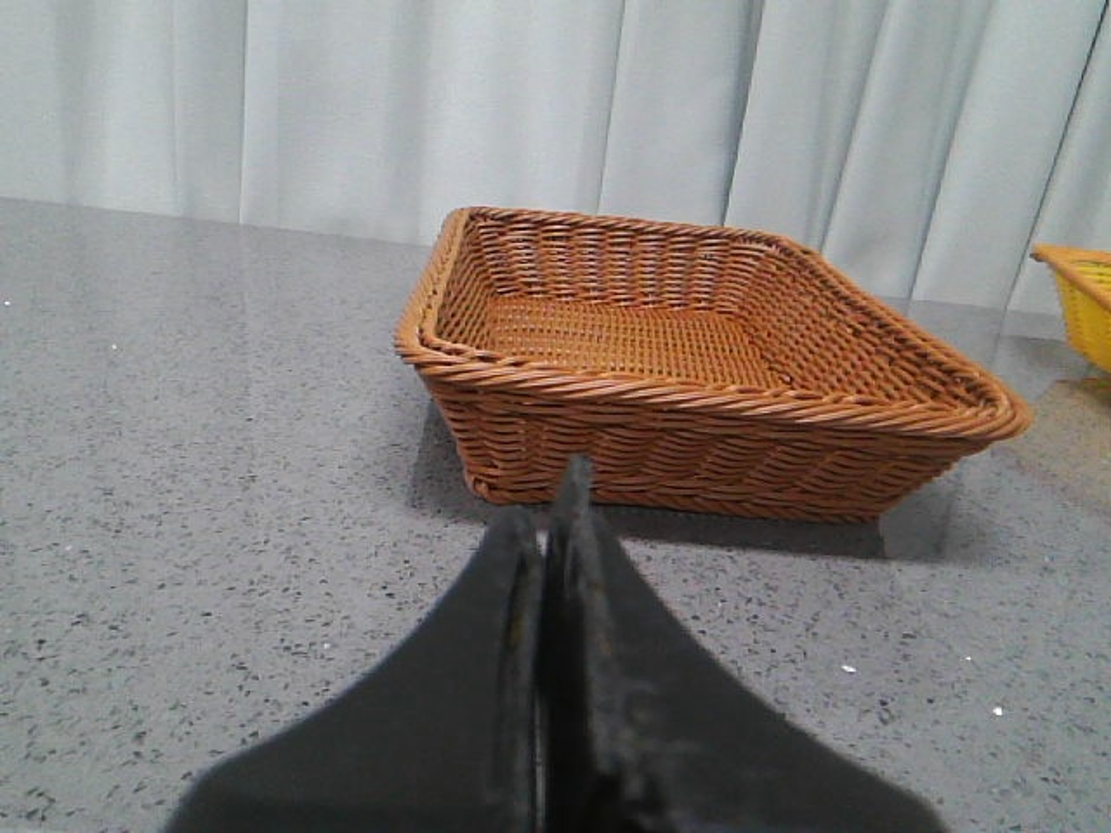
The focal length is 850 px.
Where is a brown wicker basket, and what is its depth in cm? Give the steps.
Location: (695, 434)
Edges: (397, 348), (1012, 392)
Size in pixels = √((1012 − 397)² + (392 − 348)²) = 617 px
Real size ≈ 23.9 cm
Distance from the camera = focal length × real size / size in pixels = 850 × 23.9 / 617 = 32.9 cm
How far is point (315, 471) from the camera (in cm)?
34.9
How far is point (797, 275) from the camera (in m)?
0.551
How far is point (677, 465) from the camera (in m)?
0.323
